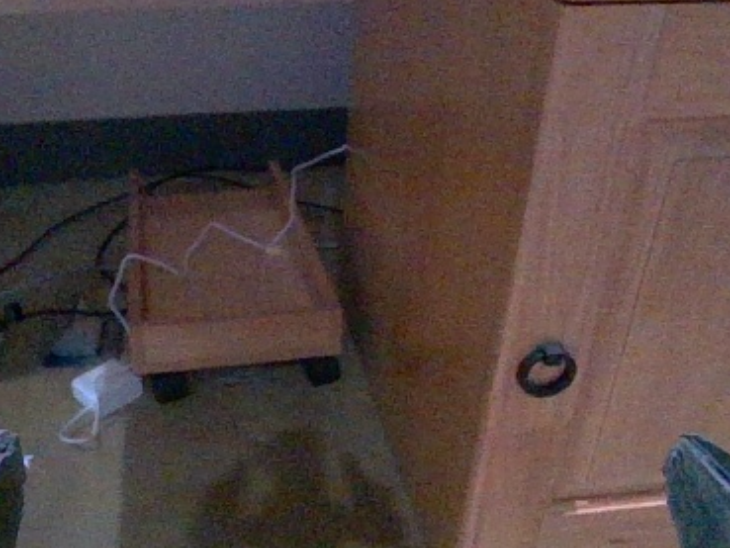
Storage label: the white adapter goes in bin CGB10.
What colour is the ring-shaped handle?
The ring-shaped handle is black.
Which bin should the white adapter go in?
The white adapter should go in bin CGB10.
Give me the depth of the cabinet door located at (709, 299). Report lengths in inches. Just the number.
22.0
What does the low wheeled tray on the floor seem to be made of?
Wood, by the look of it.
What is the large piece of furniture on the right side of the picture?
It is a cabinet with a panelled door.
